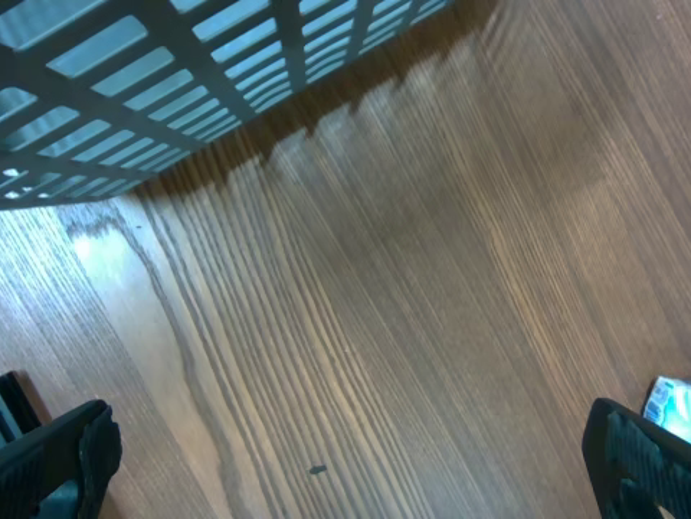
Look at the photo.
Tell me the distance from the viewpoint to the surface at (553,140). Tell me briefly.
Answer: The depth of the surface at (553,140) is 34.0 cm.
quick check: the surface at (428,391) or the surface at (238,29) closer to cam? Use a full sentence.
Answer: In the depth comparison of the surface at (428,391) and the surface at (238,29), the closer one is the surface at (238,29).
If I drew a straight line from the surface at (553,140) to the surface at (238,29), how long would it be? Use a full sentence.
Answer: A straight line from the surface at (553,140) to the surface at (238,29) would be 26.2 cm long.
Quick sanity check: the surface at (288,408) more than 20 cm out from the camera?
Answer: yep
